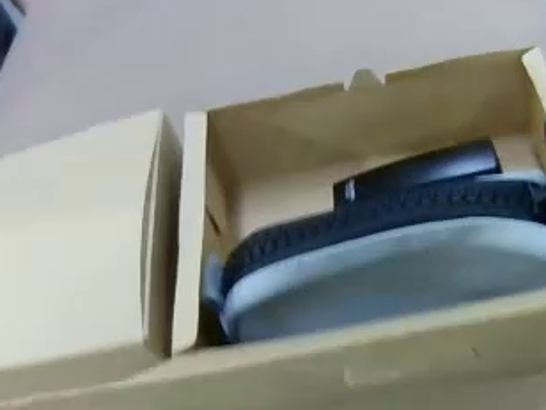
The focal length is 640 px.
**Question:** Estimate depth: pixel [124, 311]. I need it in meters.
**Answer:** About 0.348 meters

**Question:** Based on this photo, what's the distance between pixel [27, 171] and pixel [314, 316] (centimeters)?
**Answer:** About 24.0 centimeters

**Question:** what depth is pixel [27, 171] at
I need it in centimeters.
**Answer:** About 44.4 centimeters

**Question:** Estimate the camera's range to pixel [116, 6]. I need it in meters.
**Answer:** About 0.736 meters

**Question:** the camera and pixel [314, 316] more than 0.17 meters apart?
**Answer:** Yep

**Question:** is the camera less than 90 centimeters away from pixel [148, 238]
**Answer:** Yep

